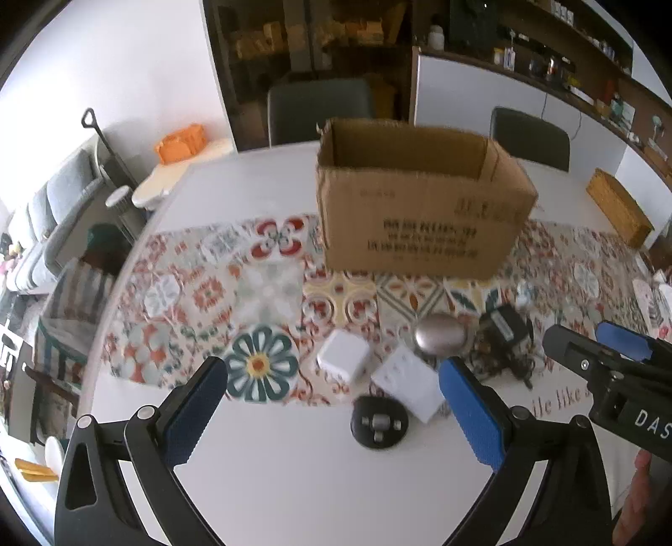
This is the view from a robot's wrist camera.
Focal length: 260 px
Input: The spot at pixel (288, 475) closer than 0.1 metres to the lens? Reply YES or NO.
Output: NO
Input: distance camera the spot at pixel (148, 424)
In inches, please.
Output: It's 2.2 inches away.
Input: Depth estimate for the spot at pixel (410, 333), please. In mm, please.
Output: Somewhere near 284 millimetres.
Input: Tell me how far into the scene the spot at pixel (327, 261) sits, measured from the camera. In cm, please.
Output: Looks like 31.7 centimetres.
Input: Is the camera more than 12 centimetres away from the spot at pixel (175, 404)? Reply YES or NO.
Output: NO
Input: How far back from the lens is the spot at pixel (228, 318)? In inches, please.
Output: Roughly 12.2 inches from the viewpoint.
